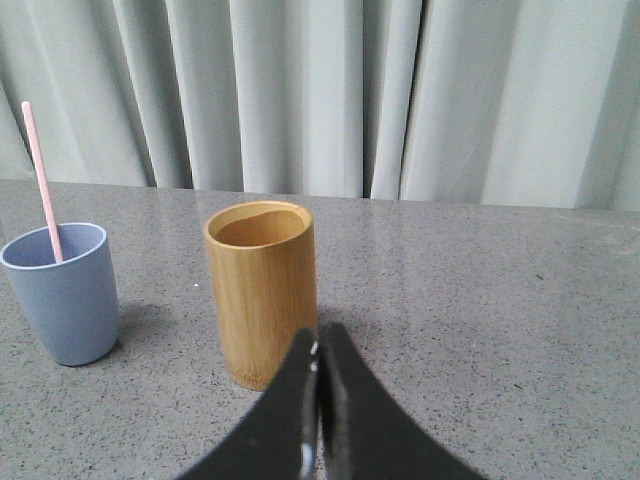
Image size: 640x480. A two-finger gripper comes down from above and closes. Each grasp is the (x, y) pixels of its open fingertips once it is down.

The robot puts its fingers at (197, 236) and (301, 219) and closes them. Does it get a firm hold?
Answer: No

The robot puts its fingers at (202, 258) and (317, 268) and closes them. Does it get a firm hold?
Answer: Yes

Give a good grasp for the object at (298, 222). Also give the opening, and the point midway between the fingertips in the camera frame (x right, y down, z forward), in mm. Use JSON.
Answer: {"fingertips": [[202, 264], [320, 252]], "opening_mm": 90, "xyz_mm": [-42, 23, 375]}

